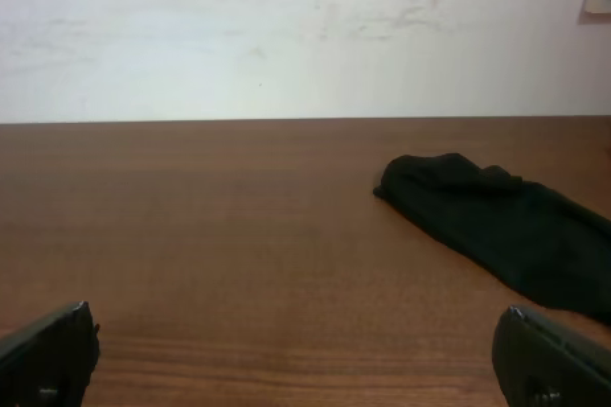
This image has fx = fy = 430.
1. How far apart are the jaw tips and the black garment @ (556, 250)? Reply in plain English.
Straight-line range from the fingertips to the black garment @ (556, 250): 321 millimetres.
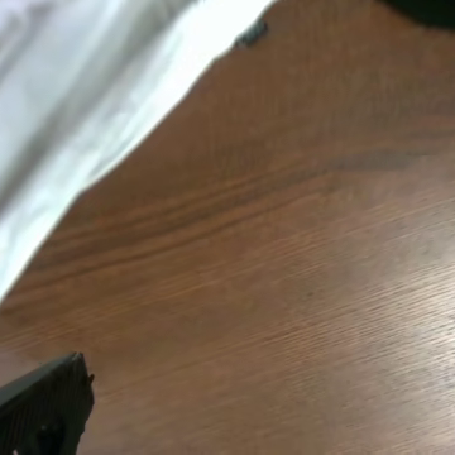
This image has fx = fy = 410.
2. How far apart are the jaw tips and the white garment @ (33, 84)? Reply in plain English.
Straight-line range from the fingertips to the white garment @ (33, 84): 208 millimetres.
